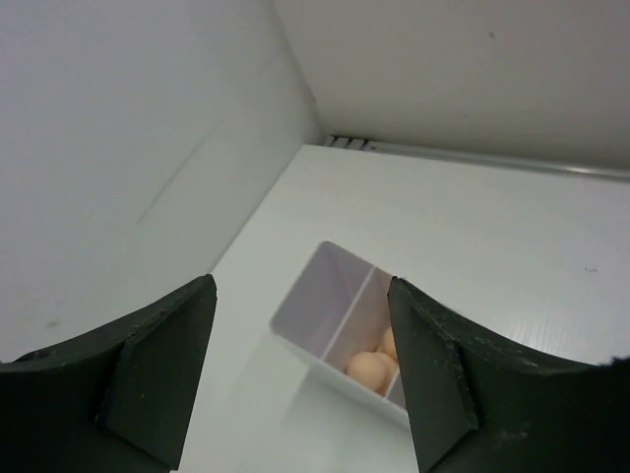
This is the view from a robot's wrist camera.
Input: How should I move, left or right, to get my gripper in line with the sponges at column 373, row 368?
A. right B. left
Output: A
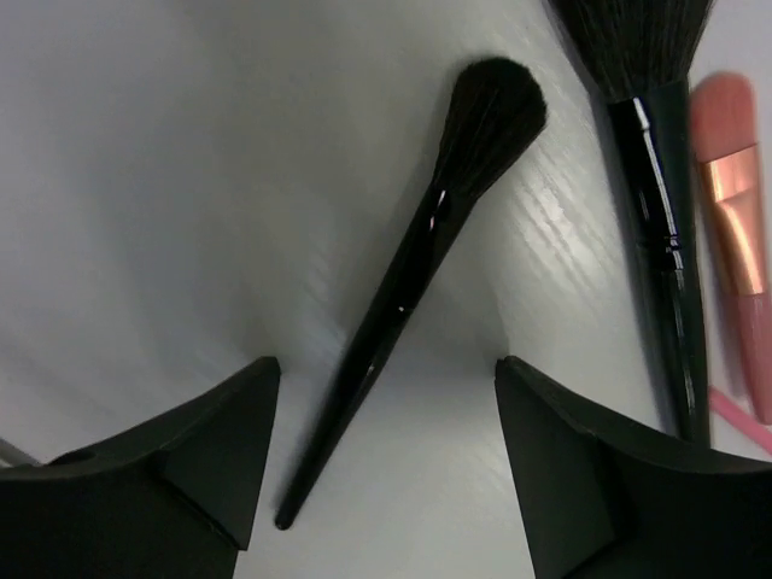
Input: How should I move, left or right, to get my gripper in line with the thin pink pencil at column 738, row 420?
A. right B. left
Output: A
